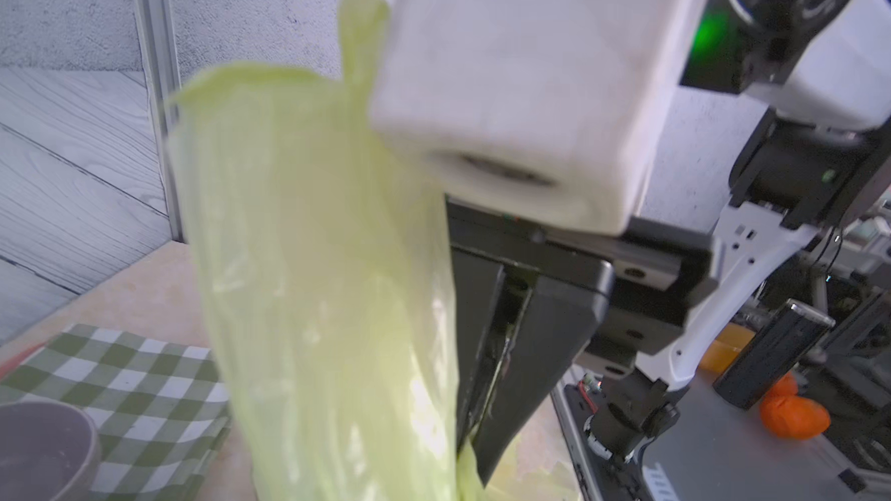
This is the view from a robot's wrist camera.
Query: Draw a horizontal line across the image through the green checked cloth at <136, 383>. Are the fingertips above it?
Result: no
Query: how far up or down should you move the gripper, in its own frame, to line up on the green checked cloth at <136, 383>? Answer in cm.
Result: down by 15.7 cm
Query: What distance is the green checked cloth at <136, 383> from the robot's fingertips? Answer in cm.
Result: 41.9 cm
